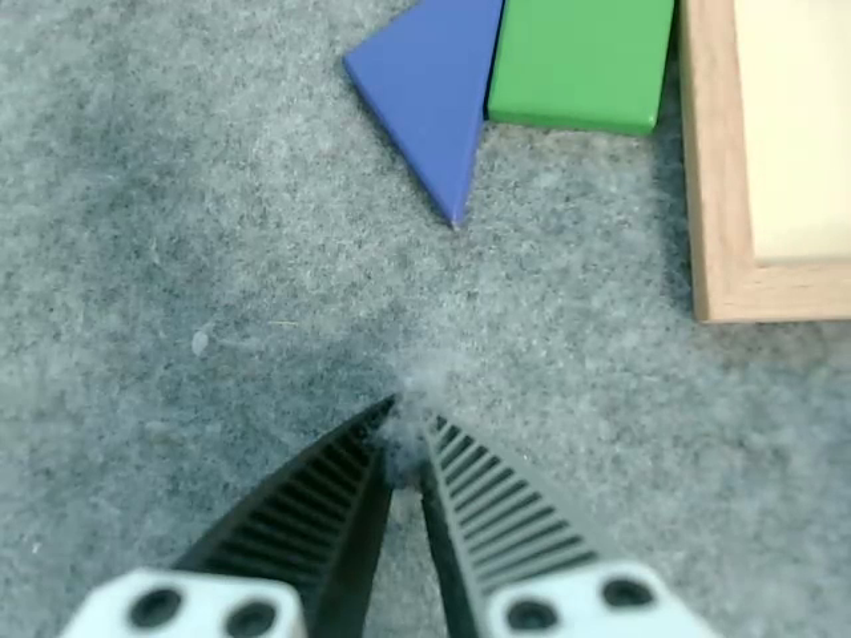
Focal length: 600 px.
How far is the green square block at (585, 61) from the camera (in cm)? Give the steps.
Actual size ~ 3.5 cm
Edge pixels: (496, 53), (663, 68)
Size in pixels = sqrt((663 - 496)**2 + (68 - 53)**2) = 168 px
Distance = focal length * actual size / size in pixels = 600 * 3.5 / 168 = 12.5 cm
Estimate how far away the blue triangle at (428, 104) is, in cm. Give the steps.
Actual size ~ 2.8 cm
Edge pixels: (360, 93), (482, 113)
Size in pixels = sqrt((482 - 360)**2 + (113 - 93)**2) = 124 px
Distance = focal length * actual size / size in pixels = 600 * 2.8 / 124 = 13.5 cm
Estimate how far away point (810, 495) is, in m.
0.12
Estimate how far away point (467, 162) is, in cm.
13.1
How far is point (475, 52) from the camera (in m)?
0.13
